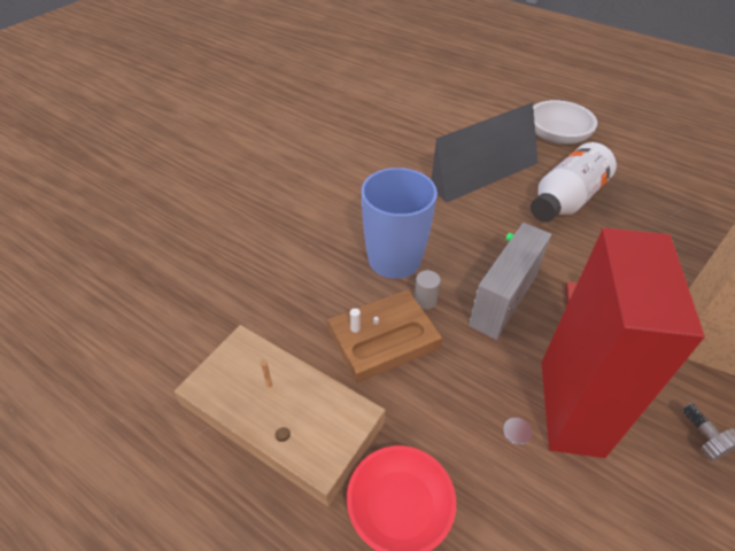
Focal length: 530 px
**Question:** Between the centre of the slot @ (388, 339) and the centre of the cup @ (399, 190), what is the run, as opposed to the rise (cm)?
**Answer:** 11.6

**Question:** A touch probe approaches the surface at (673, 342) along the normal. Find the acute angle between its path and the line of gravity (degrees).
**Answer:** 90

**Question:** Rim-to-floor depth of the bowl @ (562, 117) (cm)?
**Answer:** 2.0

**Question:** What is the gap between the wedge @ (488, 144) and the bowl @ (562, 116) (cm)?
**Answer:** 2.8

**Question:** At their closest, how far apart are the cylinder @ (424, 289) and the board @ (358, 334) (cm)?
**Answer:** 0.5

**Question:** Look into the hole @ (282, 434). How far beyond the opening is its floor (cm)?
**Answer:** 1.4

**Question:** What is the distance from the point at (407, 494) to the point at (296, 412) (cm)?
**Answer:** 10.4

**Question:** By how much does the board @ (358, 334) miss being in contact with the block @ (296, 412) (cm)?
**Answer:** 1.9

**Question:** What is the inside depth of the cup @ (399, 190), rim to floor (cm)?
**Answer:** 8.6

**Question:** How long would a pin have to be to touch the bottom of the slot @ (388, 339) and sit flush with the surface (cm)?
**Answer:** 0.7

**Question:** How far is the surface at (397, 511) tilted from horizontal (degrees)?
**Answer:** 0

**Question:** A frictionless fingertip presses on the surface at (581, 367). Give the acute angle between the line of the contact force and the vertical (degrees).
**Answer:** 90

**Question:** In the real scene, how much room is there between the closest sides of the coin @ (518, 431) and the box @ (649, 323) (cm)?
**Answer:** 1.2

